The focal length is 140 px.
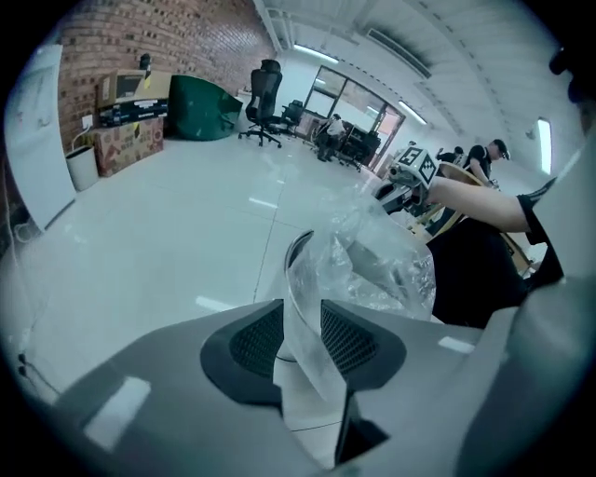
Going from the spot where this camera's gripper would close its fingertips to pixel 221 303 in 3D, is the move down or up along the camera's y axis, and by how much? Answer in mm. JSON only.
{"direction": "down", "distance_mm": 160}

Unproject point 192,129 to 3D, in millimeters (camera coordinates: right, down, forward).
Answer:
(-1170, -1121, 1093)

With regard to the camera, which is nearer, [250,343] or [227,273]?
[250,343]

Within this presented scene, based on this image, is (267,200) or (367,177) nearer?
(267,200)

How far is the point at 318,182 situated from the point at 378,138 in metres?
3.210

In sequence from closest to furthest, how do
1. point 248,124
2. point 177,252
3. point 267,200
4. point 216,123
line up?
point 177,252 → point 267,200 → point 216,123 → point 248,124

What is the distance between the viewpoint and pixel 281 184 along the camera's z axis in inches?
42.30

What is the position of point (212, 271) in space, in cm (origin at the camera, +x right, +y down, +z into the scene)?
(-29.6, 13.1, 42.3)

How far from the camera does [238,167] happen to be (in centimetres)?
104.7

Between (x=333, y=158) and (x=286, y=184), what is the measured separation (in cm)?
282.2

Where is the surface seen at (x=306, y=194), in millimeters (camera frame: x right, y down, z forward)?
(56, -315, 1116)

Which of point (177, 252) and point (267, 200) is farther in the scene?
point (267, 200)

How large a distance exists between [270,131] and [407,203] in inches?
150.44

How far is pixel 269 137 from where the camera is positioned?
1.955 metres

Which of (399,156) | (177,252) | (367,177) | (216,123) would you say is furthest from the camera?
(367,177)

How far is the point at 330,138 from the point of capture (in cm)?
248.4

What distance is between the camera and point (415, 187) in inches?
9.96

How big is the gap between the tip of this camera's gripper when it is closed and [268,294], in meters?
0.386

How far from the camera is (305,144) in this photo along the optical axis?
10.968 ft

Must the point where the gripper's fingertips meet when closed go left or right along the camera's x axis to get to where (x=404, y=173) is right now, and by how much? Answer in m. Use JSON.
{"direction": "right", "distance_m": 0.234}

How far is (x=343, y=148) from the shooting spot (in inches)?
141.86

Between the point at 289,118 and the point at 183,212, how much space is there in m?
4.524

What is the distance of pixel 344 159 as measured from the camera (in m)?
3.619

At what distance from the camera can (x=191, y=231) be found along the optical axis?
48.9 cm

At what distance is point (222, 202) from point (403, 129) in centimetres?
592.7

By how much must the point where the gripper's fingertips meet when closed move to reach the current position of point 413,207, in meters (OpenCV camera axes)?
(0.275, -0.118, 0.184)

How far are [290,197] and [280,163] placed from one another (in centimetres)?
74.2
